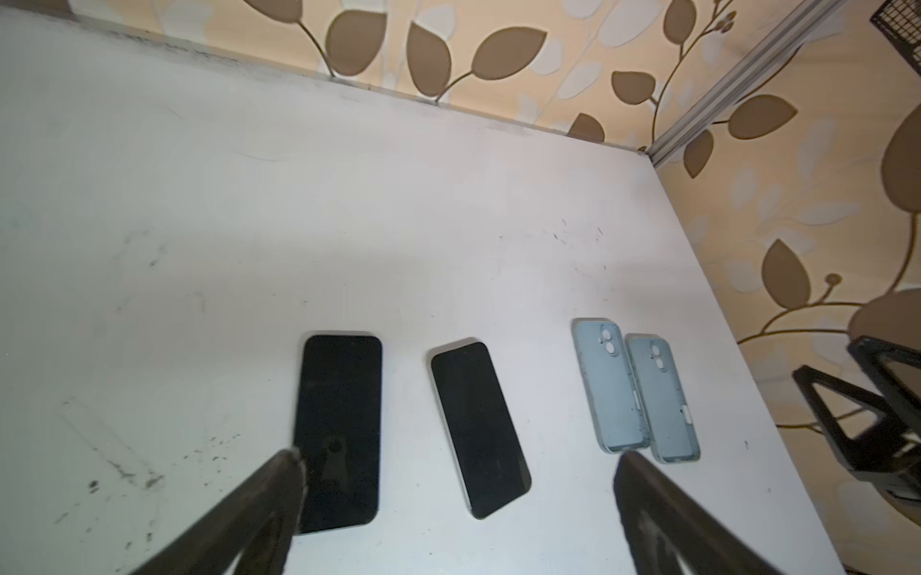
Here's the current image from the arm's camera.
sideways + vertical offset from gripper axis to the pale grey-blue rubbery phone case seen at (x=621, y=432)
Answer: Right: 195 millimeters, down: 232 millimeters
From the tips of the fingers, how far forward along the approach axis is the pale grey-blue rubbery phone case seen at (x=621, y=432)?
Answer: Approx. 208 millimeters
